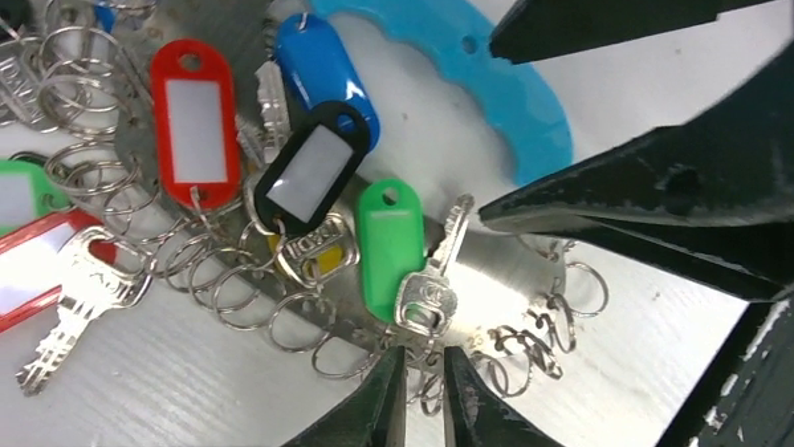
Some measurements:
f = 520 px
To move the view from the blue handle at (415, 5) over to the green-tagged key at (29, 196), should the frame pan right or left?
A) right
B) left
Answer: B)
If a sheet were pulled sideways across the picture so it covered the blue handle at (415, 5) before the green-tagged key at (29, 196), which side would it come from, right or left?
A) left
B) right
Answer: B)
Taking the top-left corner as the origin, which would have the minimum y pixel coordinate, the blue handle at (415, 5) or the green tag at (391, 238)?
A) the blue handle
B) the green tag
Answer: A)
